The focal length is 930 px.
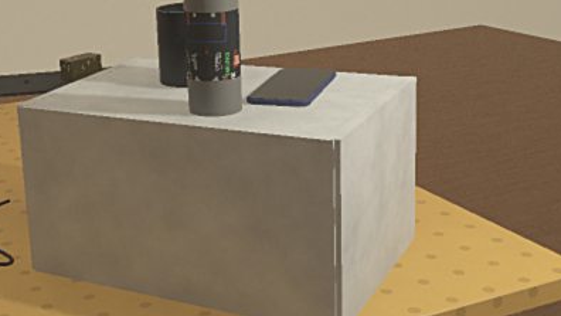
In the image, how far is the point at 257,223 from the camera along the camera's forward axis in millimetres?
993

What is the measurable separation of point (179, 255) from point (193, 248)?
2.2 cm

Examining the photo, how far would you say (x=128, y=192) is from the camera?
1.05 meters

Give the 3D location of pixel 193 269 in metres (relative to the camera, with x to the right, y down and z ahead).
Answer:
(-0.097, 0.124, 1.045)

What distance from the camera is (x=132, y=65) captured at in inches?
49.95

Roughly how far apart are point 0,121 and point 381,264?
3.179 ft

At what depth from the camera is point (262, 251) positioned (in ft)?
3.28

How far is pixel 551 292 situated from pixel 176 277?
16.87 inches

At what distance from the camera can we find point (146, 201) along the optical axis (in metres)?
1.04

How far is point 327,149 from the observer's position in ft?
3.06

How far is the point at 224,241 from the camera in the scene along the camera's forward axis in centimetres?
101.6

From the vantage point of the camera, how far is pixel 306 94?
1.07m

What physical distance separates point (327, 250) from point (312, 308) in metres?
0.07

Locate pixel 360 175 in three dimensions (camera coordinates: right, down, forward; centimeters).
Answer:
(8.3, 1.7, 99.9)

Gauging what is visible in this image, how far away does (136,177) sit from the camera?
1.04 meters

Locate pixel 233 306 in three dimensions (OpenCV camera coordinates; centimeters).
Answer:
(-5.3, 16.2, 103.8)

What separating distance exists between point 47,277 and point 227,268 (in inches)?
9.78
